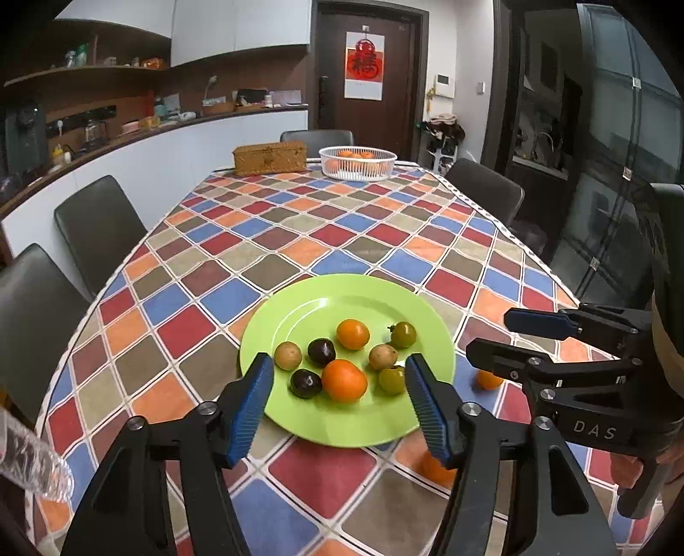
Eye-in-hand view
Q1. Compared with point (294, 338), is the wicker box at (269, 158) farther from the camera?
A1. Yep.

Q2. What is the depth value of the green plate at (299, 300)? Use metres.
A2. 0.313

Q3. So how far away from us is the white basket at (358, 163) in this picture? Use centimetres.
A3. 70.9

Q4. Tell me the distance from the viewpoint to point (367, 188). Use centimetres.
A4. 70.7

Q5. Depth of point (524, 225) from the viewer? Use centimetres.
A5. 185.9

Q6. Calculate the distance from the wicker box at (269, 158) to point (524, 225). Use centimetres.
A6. 216.2

